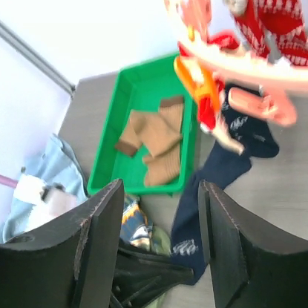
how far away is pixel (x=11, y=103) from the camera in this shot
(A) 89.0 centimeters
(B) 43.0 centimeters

(A) 89.0 centimeters

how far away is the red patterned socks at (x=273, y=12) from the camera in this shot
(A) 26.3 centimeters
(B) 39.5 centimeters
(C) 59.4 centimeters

(B) 39.5 centimeters

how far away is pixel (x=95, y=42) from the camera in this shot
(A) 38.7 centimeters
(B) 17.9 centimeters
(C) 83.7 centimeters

(C) 83.7 centimeters

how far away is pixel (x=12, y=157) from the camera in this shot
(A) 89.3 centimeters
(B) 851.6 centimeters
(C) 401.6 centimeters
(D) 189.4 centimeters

(A) 89.3 centimeters

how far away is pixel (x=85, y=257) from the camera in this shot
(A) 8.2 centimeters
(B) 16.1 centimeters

(A) 8.2 centimeters

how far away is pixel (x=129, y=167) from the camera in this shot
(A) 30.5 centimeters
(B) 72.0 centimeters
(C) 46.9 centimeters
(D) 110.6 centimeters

(B) 72.0 centimeters

